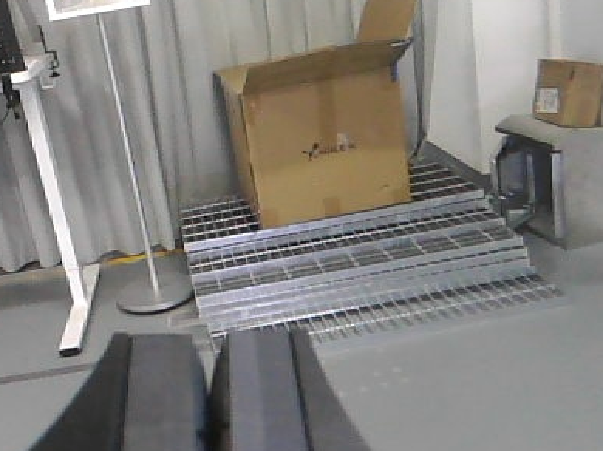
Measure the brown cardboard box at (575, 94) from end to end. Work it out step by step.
Actual size ≈ 21.6 cm
Opposite edges: (535, 90), (602, 97)
Size in the image = √((602 − 535)² + (97 − 90)²) = 67 px
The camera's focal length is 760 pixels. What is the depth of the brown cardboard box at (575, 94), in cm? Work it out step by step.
Depth = focal length × actual size ÷ size in the image = 760 × 21.6 ÷ 67 = 245.0 cm
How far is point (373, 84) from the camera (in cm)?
232.6
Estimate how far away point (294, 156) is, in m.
2.350
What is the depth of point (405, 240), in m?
2.323
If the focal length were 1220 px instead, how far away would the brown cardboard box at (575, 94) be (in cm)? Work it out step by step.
Depth = focal length × actual size ÷ size in the image = 1220 × 21.6 ÷ 67 = 393.3 cm
